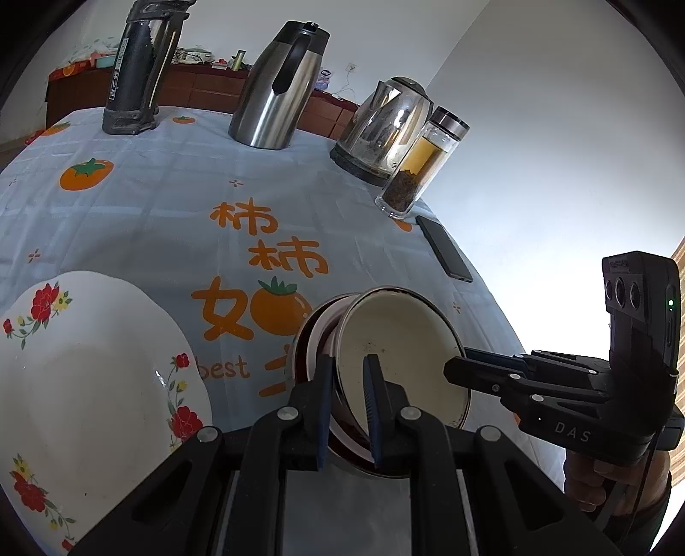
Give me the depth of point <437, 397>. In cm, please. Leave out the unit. 15.5
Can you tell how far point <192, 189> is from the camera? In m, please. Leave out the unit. 0.262
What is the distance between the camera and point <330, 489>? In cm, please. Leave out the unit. 14.2
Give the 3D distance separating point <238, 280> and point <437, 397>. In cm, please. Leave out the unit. 18.4
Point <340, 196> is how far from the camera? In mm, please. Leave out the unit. 412
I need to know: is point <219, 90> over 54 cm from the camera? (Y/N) Y
